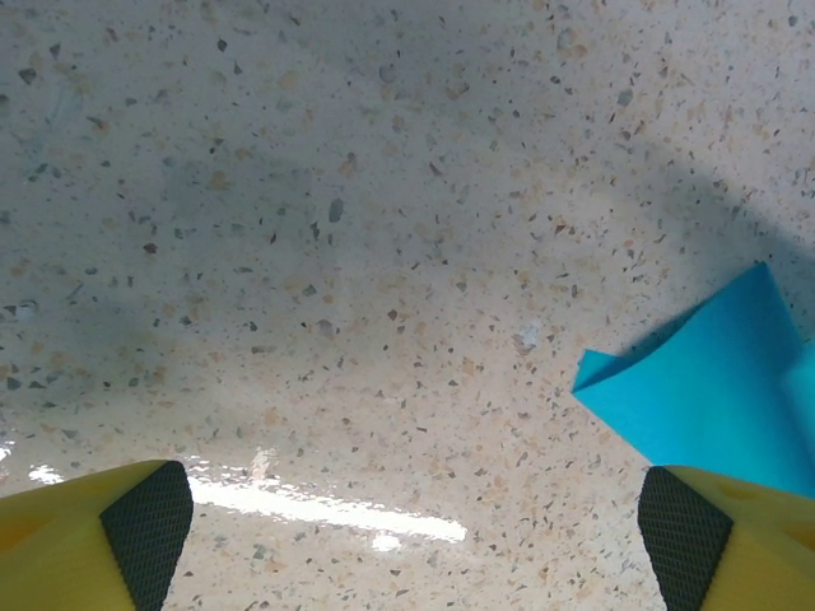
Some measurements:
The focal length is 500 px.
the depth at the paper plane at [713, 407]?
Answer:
Roughly 6.6 inches.
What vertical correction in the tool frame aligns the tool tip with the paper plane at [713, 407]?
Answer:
Go 1.4 inches down.
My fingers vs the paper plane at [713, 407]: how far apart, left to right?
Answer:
Should be 4.0 inches right.
